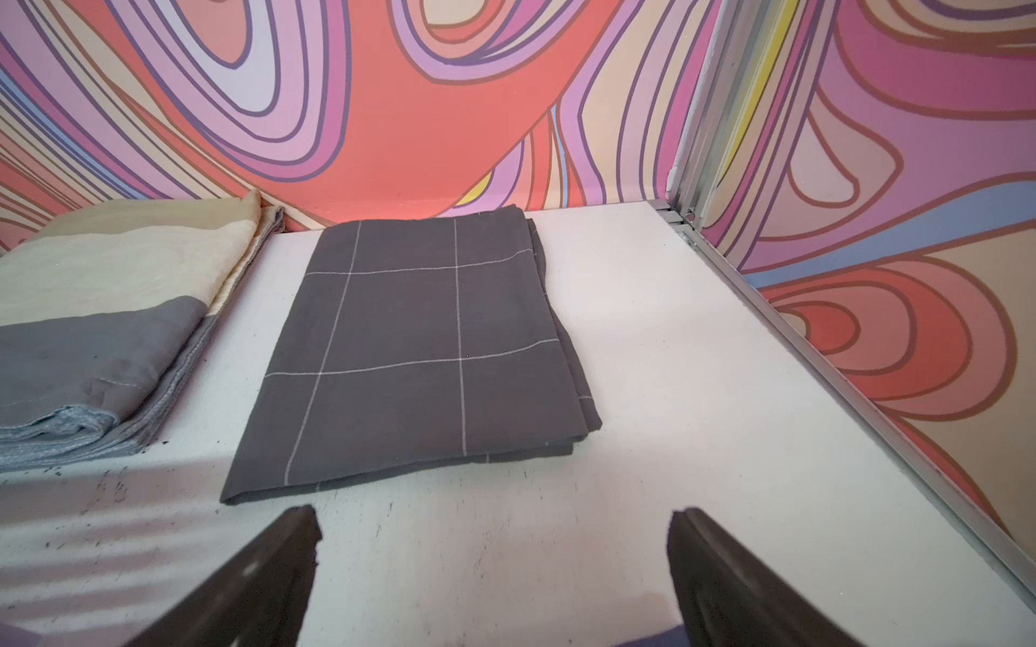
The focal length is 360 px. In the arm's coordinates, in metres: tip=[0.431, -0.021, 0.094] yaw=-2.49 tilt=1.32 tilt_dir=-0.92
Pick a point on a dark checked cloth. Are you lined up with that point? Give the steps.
Dark checked cloth: pixel (426, 369)
Going straight down, the gripper lands at: (505, 617)
Error right in the image ≈ -0.050 m
Error up in the image ≈ 0.115 m
Image right, in the arm's axes = (cos(yaw), sin(yaw)) = (cos(-2.49), sin(-2.49)) = (-0.795, -0.606)
Image up, in the arm's axes = (-sin(yaw), cos(yaw)) = (0.606, -0.795)
Move = error right · image right + error up · image up = -0.050 · (-0.795, -0.606) + 0.115 · (0.606, -0.795) = (0.109, -0.061) m
Target = tip + move = (0.431, -0.021) + (0.109, -0.061) = (0.540, -0.082) m
Length of the move = √(0.109² + (-0.061)²) = 0.125 m
Lined up (within 0.02 m)? 0.125 ≥ 0.02, so no
